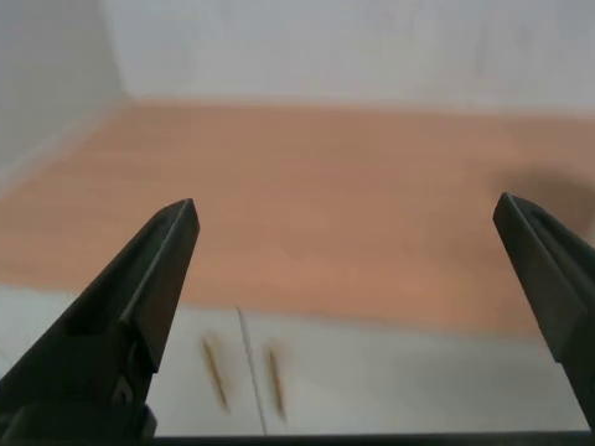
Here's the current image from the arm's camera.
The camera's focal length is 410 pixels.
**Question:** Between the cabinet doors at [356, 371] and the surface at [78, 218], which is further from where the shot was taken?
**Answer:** surface at [78, 218]

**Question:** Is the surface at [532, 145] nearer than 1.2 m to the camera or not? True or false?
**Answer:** true

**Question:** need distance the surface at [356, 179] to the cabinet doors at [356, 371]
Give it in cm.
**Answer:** 28.1

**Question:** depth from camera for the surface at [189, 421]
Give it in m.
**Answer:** 0.669

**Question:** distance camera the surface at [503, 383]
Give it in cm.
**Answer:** 46.3

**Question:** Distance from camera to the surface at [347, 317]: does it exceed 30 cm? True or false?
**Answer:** true

